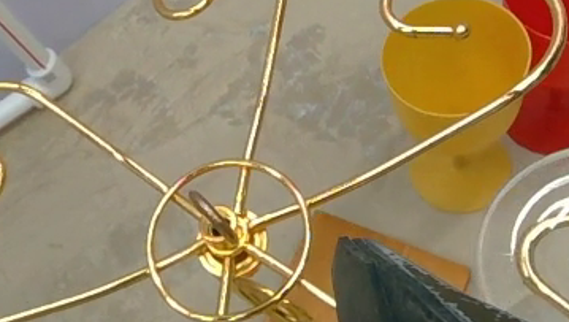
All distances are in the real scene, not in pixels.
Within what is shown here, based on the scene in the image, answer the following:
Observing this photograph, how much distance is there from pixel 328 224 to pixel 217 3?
26.7 centimetres

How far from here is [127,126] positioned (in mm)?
640

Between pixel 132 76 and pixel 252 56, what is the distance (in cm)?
12.3

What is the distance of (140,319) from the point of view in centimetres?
55.8

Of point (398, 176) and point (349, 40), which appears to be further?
point (349, 40)

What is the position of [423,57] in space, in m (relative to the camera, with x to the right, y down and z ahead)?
(0.089, -0.068, 0.460)

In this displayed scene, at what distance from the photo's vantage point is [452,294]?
0.107 metres

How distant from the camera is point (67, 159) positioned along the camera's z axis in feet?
2.092

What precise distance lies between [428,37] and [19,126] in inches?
16.71

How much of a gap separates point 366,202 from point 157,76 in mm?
239

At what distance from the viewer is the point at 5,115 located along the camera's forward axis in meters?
0.649

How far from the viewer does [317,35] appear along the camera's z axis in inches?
25.08

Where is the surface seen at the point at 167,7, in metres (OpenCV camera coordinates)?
(-0.123, -0.160, 0.693)

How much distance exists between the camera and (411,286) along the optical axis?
0.108m

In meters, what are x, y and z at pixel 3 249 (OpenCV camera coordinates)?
(-0.262, 0.084, 0.610)

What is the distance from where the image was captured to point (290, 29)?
25.47 inches

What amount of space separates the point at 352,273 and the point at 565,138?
18.01 inches

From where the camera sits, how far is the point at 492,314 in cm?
9.9

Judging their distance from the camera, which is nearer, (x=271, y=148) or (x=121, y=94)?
(x=271, y=148)

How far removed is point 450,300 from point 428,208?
0.457 m
